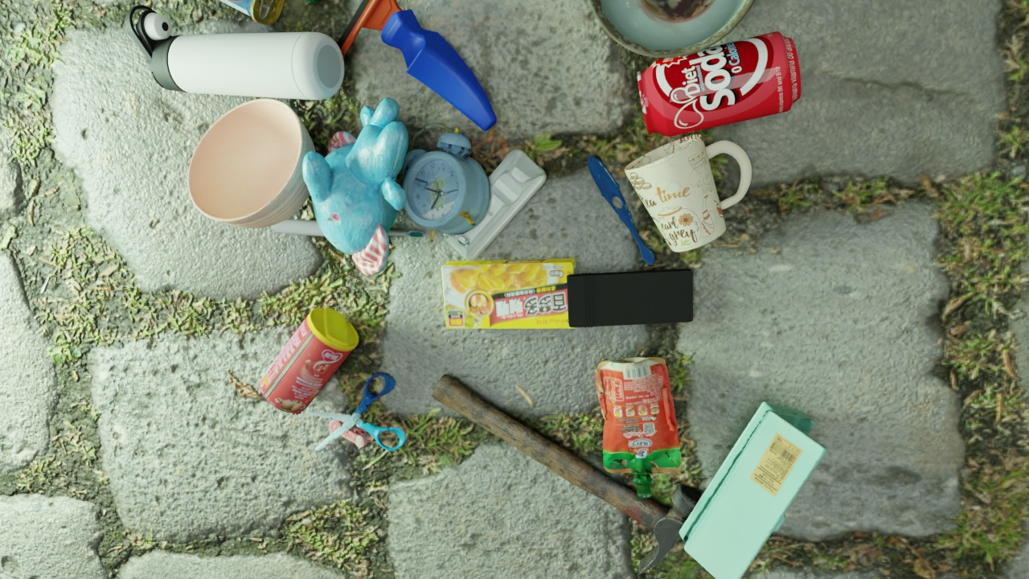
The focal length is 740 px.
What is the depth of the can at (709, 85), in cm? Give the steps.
Opposite edges: (640, 102), (799, 67)
Physical size parallel to the image plane ≈ 15.6 cm
Size in pixels = √((799 − 640)² + (102 − 67)²) = 163 px
Distance from the camera = focal length × physical size / size in pixels = 740 × 15.6 / 163 = 70.8 cm
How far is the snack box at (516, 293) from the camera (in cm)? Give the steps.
Opposite edges: (443, 293), (567, 293)
Physical size parallel to the image plane ≈ 13.9 cm
Size in pixels = 567 − 443 = 124 px
Distance from the camera = focal length × physical size / size in pixels = 740 × 13.9 / 124 = 83.0 cm
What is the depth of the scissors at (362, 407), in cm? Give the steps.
Opposite edges: (318, 443), (404, 443)
Physical size parallel to the image plane ≈ 10.5 cm
Size in pixels = 404 − 318 = 86 px
Distance from the camera = focal length × physical size / size in pixels = 740 × 10.5 / 86 = 90.3 cm
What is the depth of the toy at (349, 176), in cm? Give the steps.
Opposite edges: (385, 98), (374, 274)
Physical size parallel to the image plane ≈ 18.4 cm
Size in pixels = √((385 − 374)² + (274 − 98)²) = 176 px
Distance from the camera = focal length × physical size / size in pixels = 740 × 18.4 / 176 = 77.4 cm
